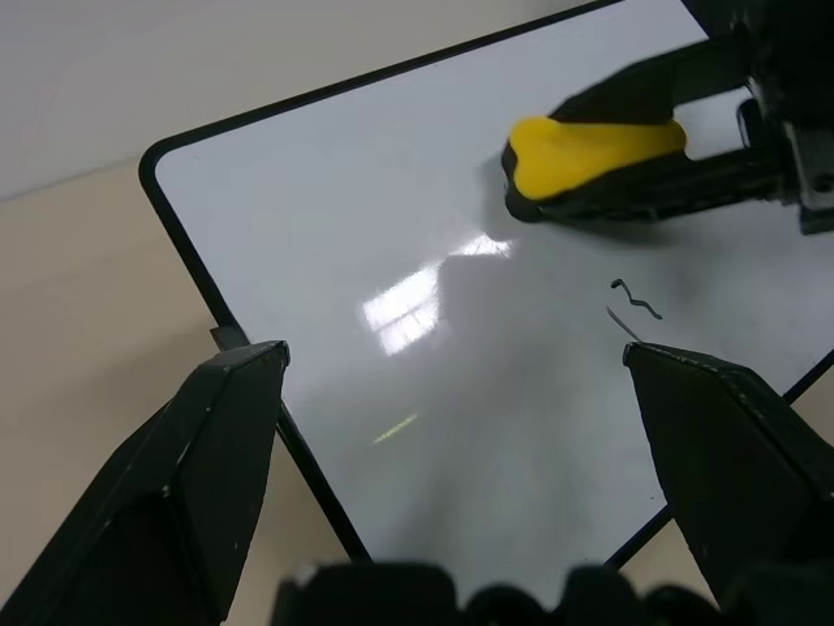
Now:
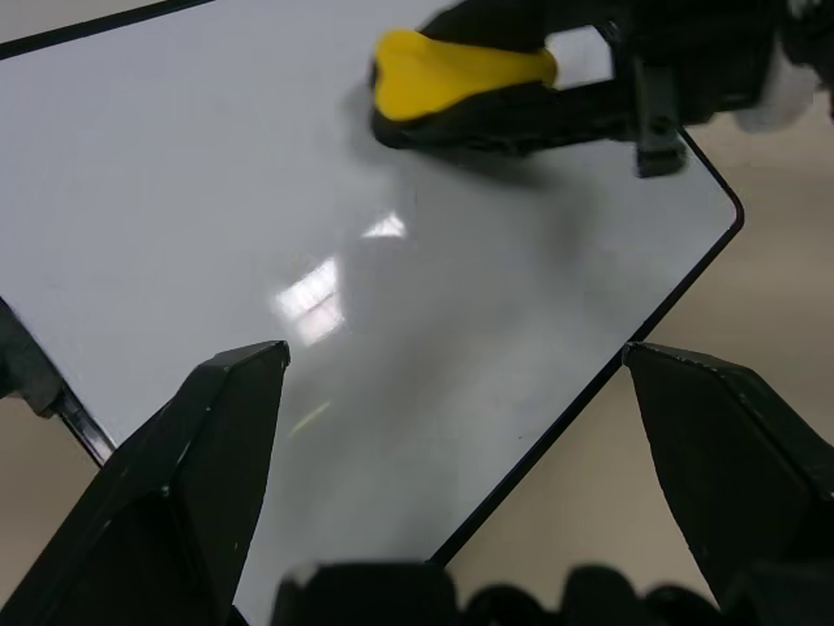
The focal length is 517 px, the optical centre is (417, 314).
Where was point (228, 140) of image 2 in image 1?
[404, 198]
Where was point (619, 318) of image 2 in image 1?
hidden
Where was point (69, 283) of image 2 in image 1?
[273, 318]
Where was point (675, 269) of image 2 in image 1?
[812, 347]
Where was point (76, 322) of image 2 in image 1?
hidden
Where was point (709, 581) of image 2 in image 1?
on the gripper
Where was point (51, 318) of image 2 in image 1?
hidden
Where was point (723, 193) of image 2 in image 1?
out of view
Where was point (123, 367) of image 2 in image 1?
[310, 394]
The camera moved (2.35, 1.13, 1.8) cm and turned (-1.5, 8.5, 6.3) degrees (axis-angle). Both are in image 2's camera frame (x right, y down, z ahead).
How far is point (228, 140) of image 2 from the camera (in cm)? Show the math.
Same point in image 1: (404, 198)
Lens distortion: small
Corrected for the turn = (404, 198) rotated by (1.5, -8.5, -6.3) degrees = (312, 188)
Shift in x = 312 − 228 = 84 px
Pixels from centre = 312 − 417 = -105 px
Depth = (focal length × move right − pixels from centre × move ahead) / shift = (517 × 2.35 − (-105) × 1.8) / 84 = (1214.95 − (-189)) / 84 = 1403.95 / 84 = 16.7 cm
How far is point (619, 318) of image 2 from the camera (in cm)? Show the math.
Same point in image 1: hidden, so can't triangulate
Depth ≈ 20.1 cm
